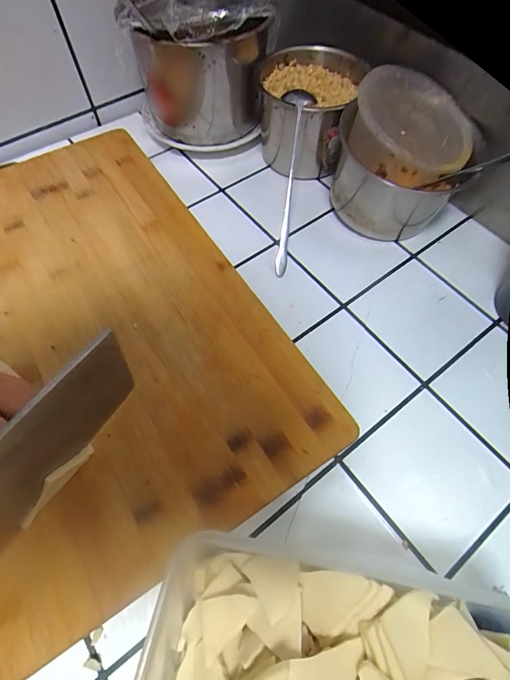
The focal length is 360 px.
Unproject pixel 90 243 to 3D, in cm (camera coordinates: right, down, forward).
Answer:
(-15.7, -9.2, 34.8)

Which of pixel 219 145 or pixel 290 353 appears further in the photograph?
pixel 219 145

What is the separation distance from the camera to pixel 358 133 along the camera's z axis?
13.06 inches

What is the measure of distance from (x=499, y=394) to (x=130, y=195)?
0.403 m

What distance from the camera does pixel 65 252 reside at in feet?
1.126

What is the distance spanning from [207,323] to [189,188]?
0.229 meters

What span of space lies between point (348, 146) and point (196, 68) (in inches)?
6.79

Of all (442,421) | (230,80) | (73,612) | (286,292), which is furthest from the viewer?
(230,80)

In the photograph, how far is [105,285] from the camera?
0.329 metres

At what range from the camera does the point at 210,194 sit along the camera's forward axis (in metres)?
0.416

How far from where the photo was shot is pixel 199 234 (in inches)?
13.94

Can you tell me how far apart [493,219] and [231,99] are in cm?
32.3

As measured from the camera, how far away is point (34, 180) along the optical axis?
1.273 ft

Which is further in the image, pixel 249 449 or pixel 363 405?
pixel 363 405

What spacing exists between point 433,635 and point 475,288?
0.292 metres

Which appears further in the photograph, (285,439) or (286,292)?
(286,292)

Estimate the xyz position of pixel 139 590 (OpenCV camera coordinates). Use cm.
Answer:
(-7.2, 15.6, 22.6)

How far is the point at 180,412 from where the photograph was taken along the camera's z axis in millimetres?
276

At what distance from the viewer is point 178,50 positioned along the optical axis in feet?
1.113

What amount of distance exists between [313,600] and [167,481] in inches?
4.59

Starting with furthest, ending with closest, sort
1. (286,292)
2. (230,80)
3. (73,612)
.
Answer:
(230,80) → (286,292) → (73,612)

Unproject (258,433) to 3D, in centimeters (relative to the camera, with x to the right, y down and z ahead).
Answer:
(0.3, 6.9, 26.8)

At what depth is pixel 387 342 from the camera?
0.330m
